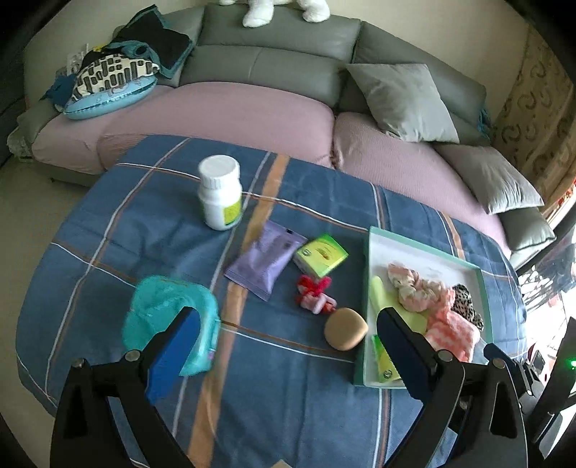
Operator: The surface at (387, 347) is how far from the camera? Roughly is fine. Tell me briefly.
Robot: Approximately 96 mm.
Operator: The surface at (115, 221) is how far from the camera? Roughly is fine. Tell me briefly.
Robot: Approximately 271 mm.
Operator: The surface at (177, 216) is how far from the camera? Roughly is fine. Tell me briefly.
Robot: Approximately 304 mm.
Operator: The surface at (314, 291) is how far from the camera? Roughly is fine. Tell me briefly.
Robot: Approximately 263 mm.
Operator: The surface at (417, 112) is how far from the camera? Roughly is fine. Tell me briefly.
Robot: Approximately 593 mm.
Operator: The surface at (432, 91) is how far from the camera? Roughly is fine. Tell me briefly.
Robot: Approximately 579 mm.
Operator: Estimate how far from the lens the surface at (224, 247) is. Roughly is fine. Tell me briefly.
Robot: I'd estimate 295 mm.
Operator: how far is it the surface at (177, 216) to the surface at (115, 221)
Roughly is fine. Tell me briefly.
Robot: Just about 111 mm.
